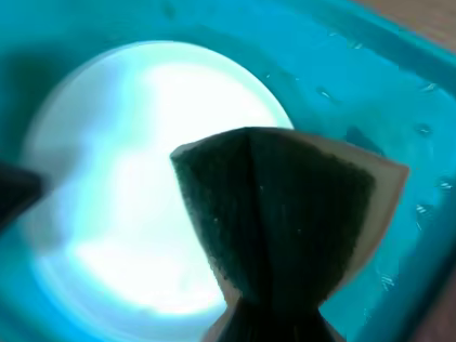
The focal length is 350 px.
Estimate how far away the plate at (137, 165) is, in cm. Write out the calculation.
Physical size ≈ 21.6 cm
Edges: (84, 329), (191, 46)
Size in the image = √((191 - 84)² + (329 - 46)²) = 303 px
Distance = focal length · physical size / size in the image = 350 · 21.6 / 303 = 25.0 cm
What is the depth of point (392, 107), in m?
0.22
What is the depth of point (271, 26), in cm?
22.8
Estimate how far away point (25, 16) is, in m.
0.26
